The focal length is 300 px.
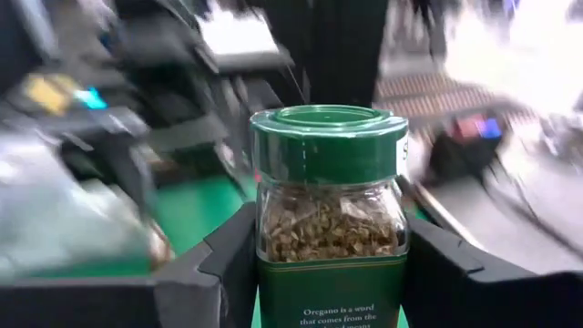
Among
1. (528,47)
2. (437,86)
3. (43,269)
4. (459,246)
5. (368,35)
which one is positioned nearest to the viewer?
(459,246)

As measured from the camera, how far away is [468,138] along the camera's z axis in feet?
5.989

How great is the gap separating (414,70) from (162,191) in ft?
14.688

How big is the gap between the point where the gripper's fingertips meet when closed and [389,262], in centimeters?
3.5

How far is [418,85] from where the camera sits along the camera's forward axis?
381.9 cm

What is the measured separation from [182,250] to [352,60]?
2.130 m

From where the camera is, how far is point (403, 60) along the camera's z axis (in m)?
4.761

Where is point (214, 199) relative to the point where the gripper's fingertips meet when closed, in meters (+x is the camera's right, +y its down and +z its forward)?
(-0.166, 0.048, 0.467)

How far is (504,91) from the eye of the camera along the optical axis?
361.5cm

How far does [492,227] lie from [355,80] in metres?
1.398

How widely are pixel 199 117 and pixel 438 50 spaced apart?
549.9 centimetres

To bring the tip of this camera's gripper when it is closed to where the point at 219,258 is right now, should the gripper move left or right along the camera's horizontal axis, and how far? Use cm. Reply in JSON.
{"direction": "left", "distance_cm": 2.7}

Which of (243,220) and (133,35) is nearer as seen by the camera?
(243,220)

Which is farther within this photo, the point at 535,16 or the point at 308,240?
the point at 535,16

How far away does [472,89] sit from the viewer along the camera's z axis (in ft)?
12.129

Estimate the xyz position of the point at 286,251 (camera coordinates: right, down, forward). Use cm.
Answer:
(-0.2, 2.2, 7.7)

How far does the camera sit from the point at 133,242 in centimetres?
44.8

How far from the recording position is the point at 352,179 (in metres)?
0.074

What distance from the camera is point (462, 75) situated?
13.488ft

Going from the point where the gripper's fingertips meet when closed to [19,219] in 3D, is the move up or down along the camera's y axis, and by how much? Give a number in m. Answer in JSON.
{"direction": "down", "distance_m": 0.049}

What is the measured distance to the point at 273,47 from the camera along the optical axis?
951 millimetres

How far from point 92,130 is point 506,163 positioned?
2779mm

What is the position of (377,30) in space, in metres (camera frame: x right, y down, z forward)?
(0.604, -0.985, 2.149)

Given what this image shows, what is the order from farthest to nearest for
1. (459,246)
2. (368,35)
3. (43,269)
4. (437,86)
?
(437,86)
(368,35)
(43,269)
(459,246)

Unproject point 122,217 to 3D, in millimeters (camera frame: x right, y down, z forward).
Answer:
(-245, 73, 419)

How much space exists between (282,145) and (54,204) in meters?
0.426

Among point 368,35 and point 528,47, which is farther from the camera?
point 528,47
